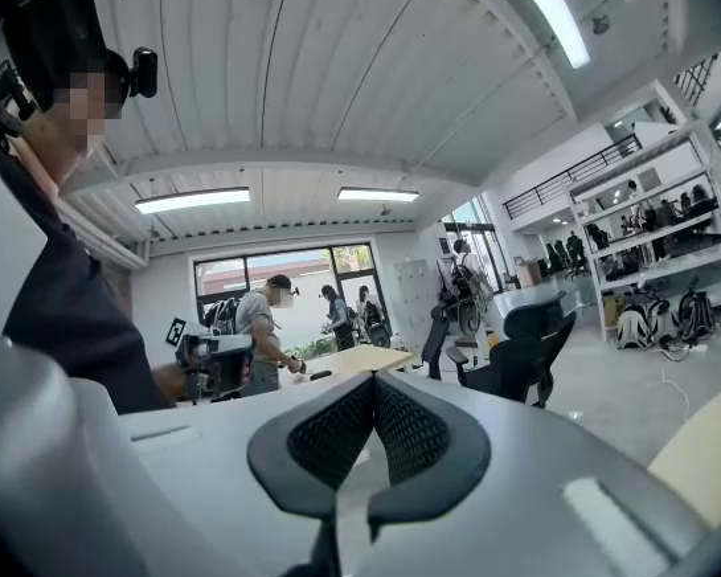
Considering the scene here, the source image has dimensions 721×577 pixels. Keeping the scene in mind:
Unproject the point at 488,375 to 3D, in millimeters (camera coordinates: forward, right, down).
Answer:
(1217, 902, 639)

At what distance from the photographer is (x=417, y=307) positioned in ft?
12.678

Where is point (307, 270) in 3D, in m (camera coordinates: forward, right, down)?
(3.843, -1.039, -0.342)

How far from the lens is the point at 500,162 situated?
8.078 feet

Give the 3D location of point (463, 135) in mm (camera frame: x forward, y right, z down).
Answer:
(1862, 1261, -1878)

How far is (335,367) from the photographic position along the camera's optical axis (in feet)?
5.309

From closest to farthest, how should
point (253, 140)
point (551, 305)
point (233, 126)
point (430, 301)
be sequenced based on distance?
point (551, 305) → point (233, 126) → point (253, 140) → point (430, 301)

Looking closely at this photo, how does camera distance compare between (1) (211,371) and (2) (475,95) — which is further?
(2) (475,95)

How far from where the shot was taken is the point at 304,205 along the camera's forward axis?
2910 millimetres

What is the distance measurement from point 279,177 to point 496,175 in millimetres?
3364

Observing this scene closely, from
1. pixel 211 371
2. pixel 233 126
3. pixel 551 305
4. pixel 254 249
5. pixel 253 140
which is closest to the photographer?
pixel 211 371

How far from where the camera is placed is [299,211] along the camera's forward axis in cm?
302.0

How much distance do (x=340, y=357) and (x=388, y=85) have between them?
2.486m

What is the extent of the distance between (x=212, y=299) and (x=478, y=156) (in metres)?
4.945

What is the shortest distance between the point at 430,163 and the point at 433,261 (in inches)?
108.22

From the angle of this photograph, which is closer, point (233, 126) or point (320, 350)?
point (233, 126)

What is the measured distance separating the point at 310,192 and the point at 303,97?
4.747 ft

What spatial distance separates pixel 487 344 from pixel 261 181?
134.19 inches

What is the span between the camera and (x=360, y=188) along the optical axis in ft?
7.121

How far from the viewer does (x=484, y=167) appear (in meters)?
2.630

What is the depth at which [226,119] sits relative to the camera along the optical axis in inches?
45.37

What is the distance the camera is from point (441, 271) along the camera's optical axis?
14.682 feet

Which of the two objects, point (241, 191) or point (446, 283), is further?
point (446, 283)
